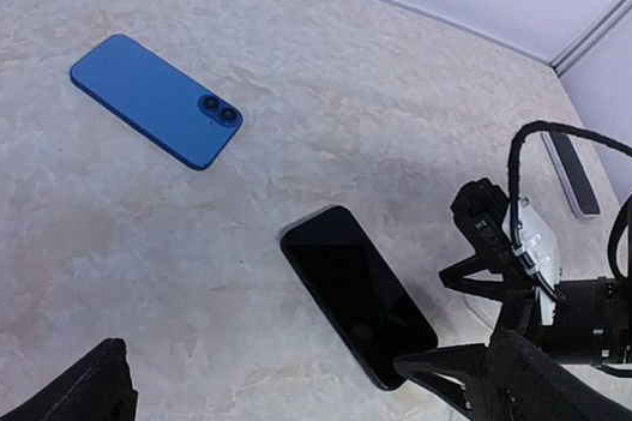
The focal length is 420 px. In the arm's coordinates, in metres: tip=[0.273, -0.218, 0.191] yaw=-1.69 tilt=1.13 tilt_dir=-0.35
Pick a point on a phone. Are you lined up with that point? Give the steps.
Phone: pixel (162, 102)
Where the gripper would land if it went straight down: (187, 393)
Error right in the picture ≈ -0.046 m
Error up in the picture ≈ 0.217 m
Picture right, in the arm's axes = (cos(yaw), sin(yaw)) = (cos(-1.69), sin(-1.69)) = (-0.119, -0.993)
Picture up, in the arm's axes = (-sin(yaw), cos(yaw)) = (0.993, -0.119)
Move = error right × picture right + error up × picture up = -0.046 × (-0.119, -0.993) + 0.217 × (0.993, -0.119) = (0.221, 0.020) m
New position = tip + move = (0.273, -0.218) + (0.221, 0.020) = (0.494, -0.198) m
Distance to move = √(0.221² + 0.020²) = 0.222 m
Lined up (within 0.02 m)? 0.222 ≥ 0.02, so no
